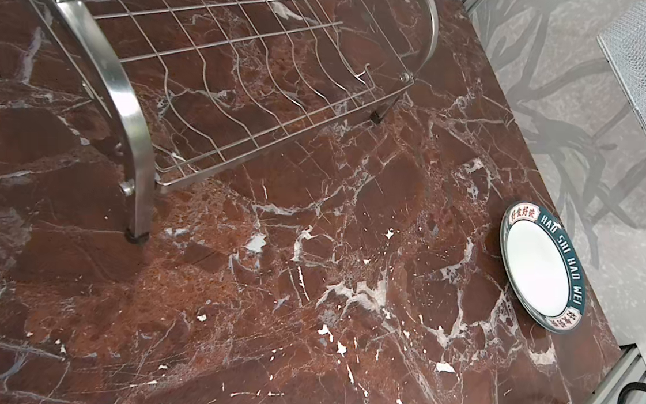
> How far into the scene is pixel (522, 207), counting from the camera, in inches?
22.6 inches.
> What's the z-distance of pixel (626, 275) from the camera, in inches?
24.0 inches.
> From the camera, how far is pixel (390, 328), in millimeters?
405 millimeters.
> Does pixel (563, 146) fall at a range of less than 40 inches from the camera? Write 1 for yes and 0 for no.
1
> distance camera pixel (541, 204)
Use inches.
25.2 inches.
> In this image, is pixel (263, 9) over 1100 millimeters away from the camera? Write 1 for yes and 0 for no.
0
